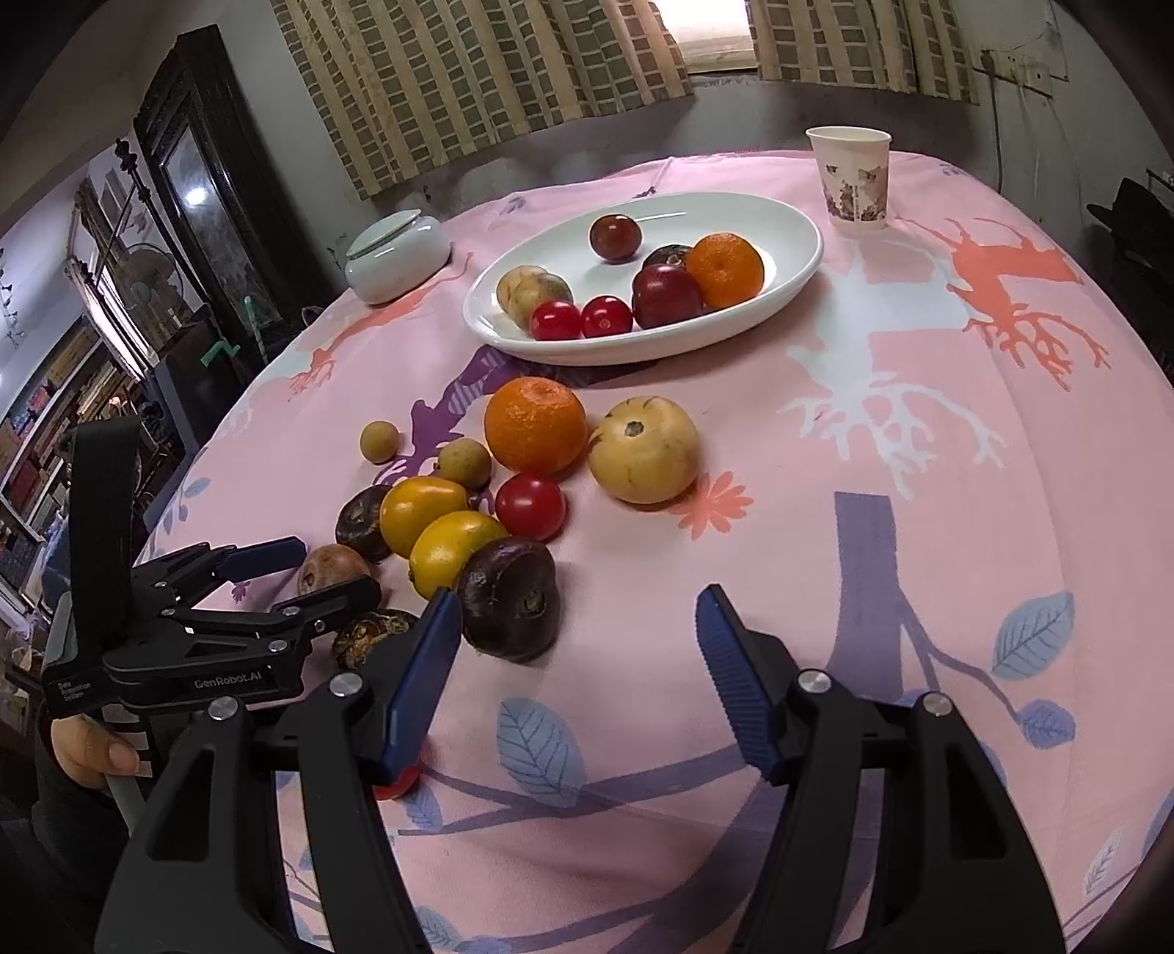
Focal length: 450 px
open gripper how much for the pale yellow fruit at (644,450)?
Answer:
Close to 4.4 centimetres.
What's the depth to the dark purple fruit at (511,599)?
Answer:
It's about 14.2 centimetres away.
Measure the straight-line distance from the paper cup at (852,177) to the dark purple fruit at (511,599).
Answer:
I'd say 36.8 centimetres.
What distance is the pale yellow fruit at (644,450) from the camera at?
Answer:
Roughly 16.7 centimetres from the viewpoint.
